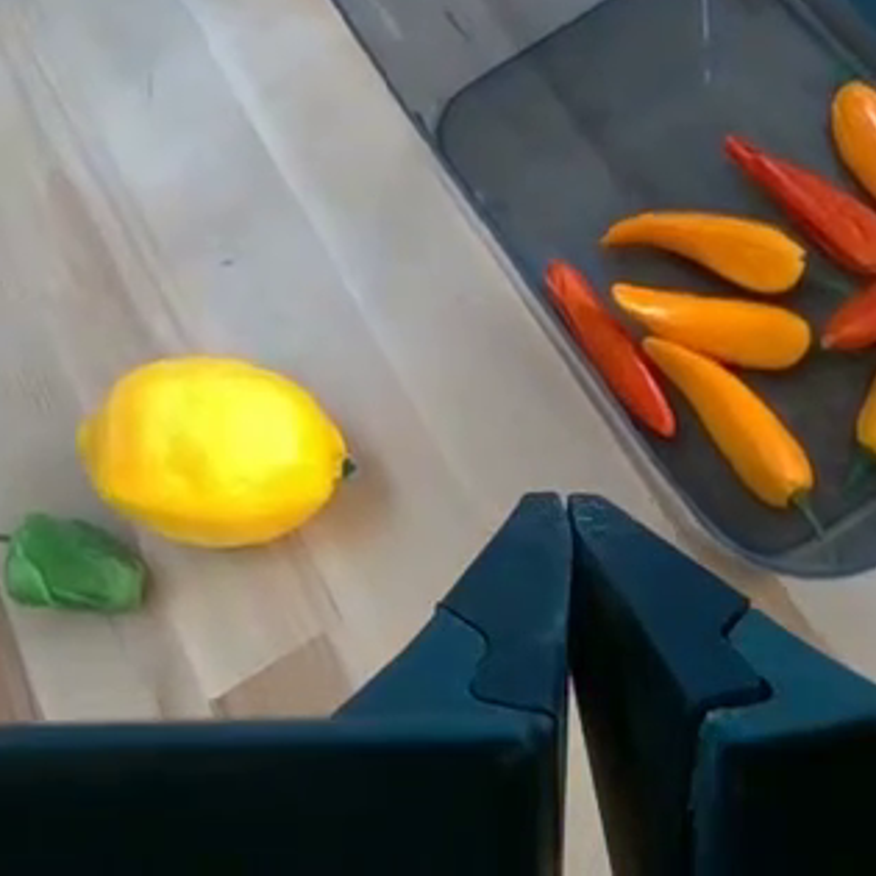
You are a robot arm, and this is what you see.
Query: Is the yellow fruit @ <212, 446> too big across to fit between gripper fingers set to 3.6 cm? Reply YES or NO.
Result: YES.
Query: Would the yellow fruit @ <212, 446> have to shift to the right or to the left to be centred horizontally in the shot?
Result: Right.
